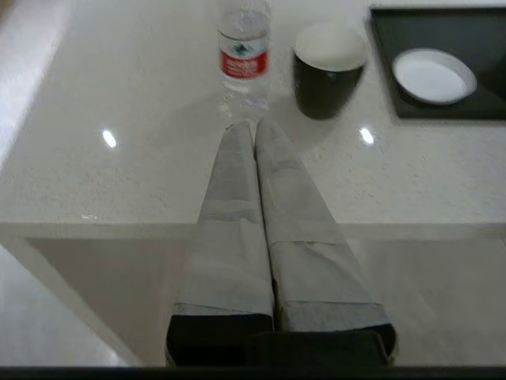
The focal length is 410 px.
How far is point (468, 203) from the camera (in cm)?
45.6
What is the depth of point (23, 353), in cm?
112.8
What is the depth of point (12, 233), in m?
0.493
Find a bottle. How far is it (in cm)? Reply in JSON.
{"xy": [243, 22], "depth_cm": 46.1}
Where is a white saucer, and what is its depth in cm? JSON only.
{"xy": [431, 74], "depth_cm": 57.5}
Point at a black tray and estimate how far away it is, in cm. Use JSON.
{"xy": [470, 31], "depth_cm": 63.5}
